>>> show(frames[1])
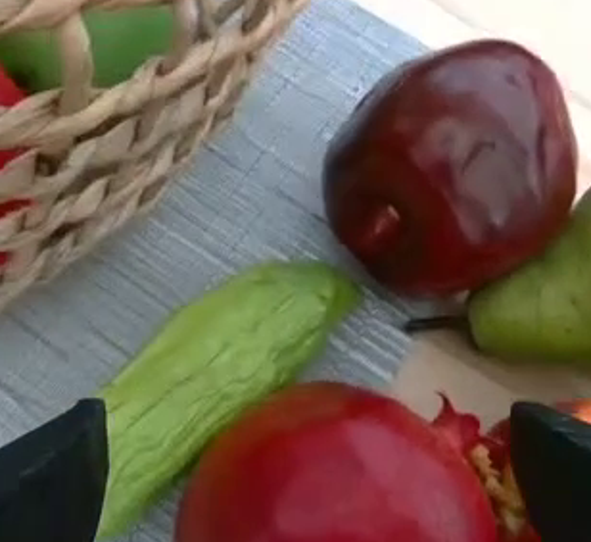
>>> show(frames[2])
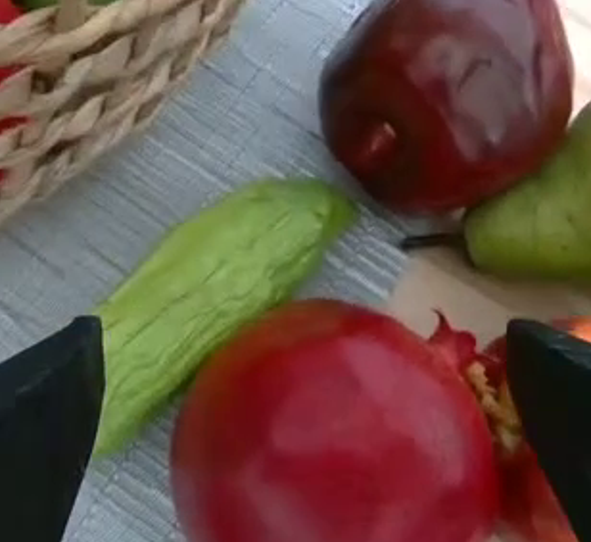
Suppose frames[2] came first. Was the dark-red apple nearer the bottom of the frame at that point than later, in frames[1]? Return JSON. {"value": "no"}
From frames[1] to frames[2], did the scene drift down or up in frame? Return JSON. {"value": "up"}
